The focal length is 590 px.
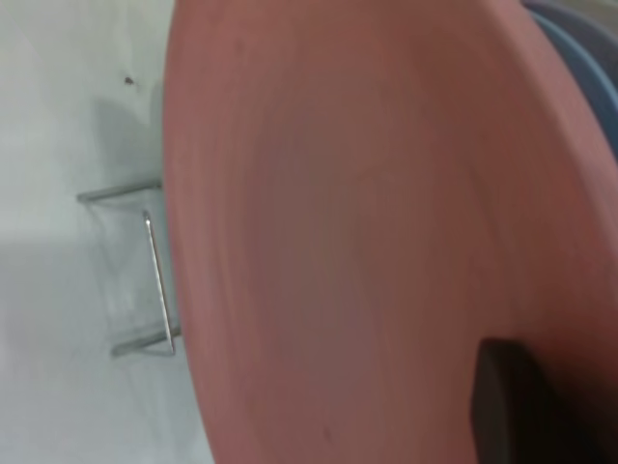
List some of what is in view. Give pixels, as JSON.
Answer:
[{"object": "plate", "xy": [366, 222]}]

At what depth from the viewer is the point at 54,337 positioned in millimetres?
309

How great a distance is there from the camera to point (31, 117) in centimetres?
30.9

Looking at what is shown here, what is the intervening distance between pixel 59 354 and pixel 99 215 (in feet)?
0.250

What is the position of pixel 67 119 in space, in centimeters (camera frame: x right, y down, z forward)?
(-12.7, -6.3, 31.8)

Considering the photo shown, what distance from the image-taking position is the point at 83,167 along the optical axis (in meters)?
0.320

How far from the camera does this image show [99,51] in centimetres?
32.8

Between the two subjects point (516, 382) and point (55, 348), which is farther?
point (55, 348)

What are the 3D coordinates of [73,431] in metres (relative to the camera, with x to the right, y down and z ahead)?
(-0.121, 0.102, 0.311)

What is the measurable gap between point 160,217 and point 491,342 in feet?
0.824

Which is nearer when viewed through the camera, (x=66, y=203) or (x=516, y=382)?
(x=516, y=382)

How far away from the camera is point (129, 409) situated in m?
0.326

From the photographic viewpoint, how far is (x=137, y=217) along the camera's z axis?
334 millimetres

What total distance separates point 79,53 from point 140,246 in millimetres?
110

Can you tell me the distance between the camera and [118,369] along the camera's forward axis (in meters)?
0.324

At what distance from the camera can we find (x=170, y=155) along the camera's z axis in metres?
0.261

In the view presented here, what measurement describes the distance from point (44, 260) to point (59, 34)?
0.398ft
